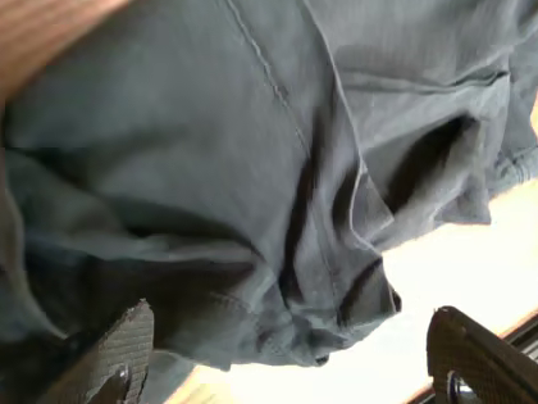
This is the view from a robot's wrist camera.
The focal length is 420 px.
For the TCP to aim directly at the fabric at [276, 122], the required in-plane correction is 0.6 cm left and 2.3 cm up.
